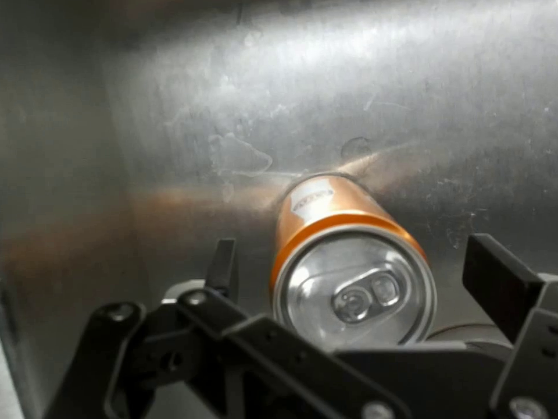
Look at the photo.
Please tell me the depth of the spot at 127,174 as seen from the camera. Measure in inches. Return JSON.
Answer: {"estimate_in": 9.5}
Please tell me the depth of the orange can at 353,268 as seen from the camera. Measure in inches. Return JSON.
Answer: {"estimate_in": 6.3}
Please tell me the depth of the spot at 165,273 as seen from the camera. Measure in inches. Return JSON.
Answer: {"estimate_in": 10.0}
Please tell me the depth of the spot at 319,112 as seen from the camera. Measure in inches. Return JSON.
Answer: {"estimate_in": 9.2}
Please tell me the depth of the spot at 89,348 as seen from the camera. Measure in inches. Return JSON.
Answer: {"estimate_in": 3.7}
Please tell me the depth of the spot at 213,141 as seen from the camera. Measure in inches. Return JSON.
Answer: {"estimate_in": 9.4}
